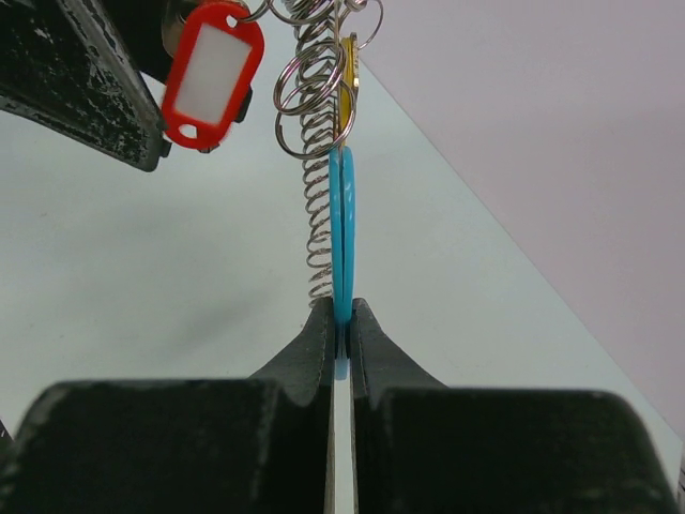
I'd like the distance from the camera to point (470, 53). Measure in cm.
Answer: 66.4
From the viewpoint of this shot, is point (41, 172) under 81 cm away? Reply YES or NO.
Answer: YES
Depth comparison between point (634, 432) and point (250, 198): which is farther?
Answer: point (250, 198)
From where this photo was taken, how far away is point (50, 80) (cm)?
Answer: 9.5
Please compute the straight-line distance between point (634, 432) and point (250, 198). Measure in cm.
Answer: 49.5
